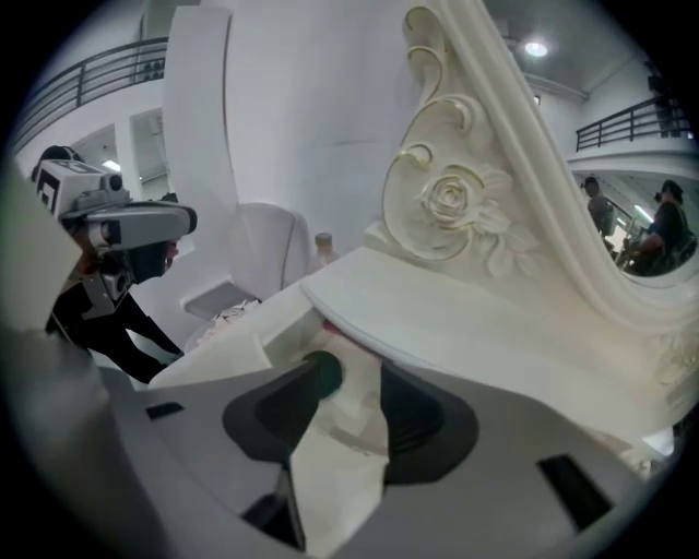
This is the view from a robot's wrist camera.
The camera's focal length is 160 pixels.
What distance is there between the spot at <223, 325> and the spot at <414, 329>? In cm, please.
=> 72.1 centimeters.
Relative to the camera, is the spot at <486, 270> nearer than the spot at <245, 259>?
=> Yes.
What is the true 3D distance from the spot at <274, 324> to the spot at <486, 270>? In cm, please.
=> 24.9 centimeters.
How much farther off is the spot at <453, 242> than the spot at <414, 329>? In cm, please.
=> 3.2 centimeters.
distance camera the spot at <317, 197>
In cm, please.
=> 32.0 centimeters.
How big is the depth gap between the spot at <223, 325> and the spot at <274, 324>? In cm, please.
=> 38.7 centimeters.
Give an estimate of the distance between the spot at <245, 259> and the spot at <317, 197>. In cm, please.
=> 46.7 centimeters.
